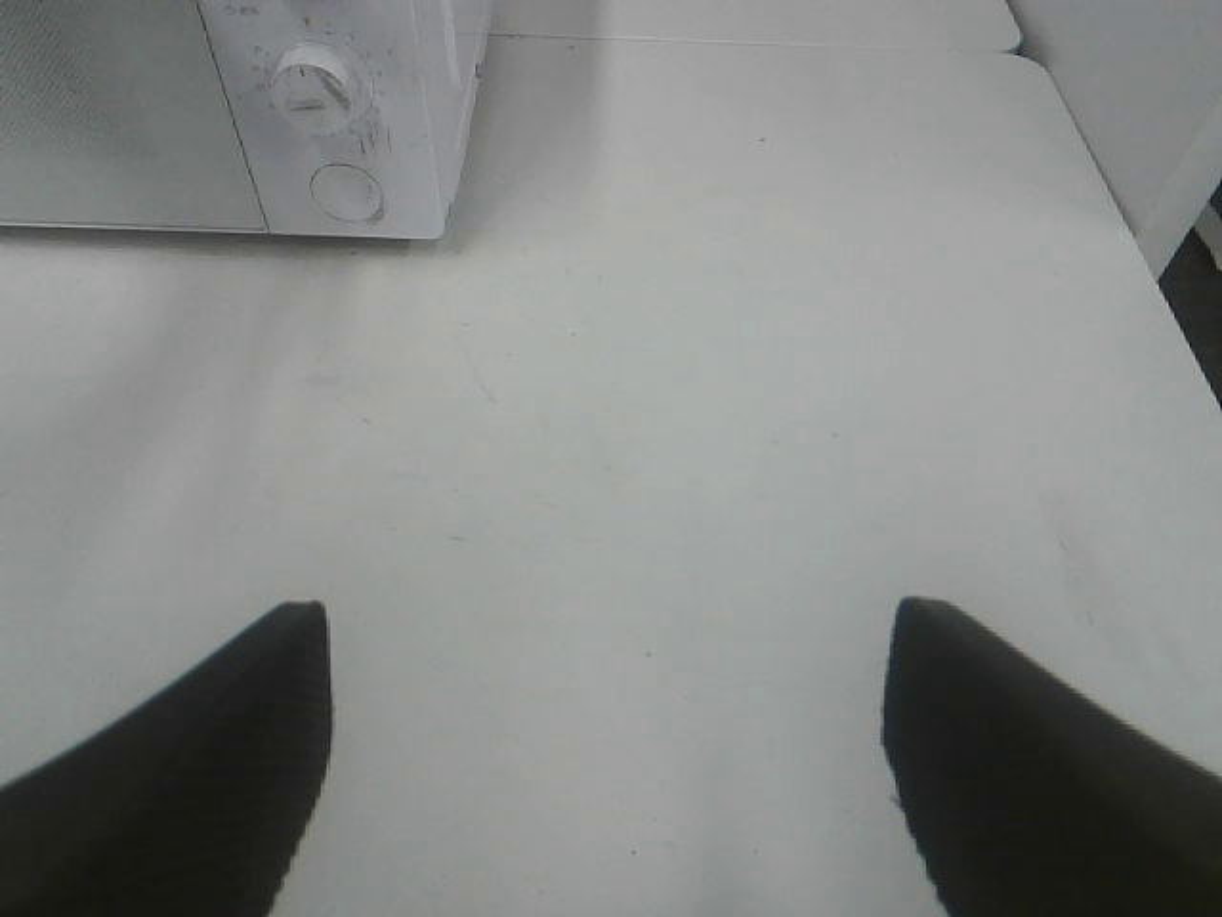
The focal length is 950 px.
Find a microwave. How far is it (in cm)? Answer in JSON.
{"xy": [361, 75], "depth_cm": 44.0}
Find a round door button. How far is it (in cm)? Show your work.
Pixel: (344, 190)
Endpoints: (312, 193), (380, 193)
Size in the image = 380 - 312 = 68 px
Real size ≈ 3.5 cm
Distance = focal length · real size / size in the image = 950 · 3.5 / 68 = 48.9 cm
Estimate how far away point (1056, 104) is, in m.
0.663
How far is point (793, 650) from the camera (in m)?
0.391
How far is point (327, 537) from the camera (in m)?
0.418
